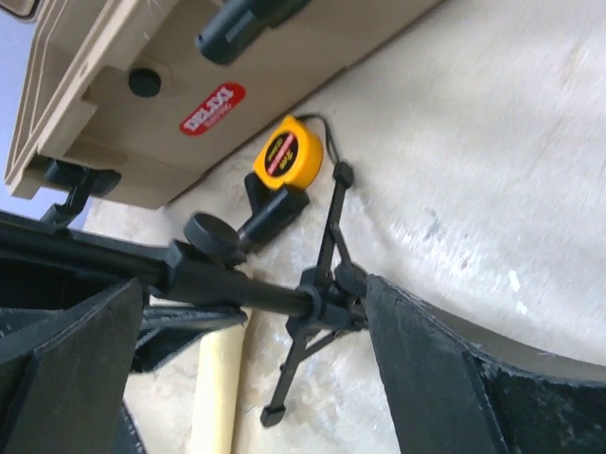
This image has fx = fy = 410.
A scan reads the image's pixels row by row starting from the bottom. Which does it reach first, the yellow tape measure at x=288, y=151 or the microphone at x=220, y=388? The microphone
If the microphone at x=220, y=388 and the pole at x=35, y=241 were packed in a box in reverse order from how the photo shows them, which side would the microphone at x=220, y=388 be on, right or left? Left
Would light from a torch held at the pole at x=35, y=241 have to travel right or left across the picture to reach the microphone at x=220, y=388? Right
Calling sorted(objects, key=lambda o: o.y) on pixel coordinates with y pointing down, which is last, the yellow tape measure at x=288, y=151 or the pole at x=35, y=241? The pole
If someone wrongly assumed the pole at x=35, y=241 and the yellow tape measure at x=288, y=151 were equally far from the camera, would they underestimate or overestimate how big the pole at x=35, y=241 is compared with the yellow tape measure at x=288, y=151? Overestimate
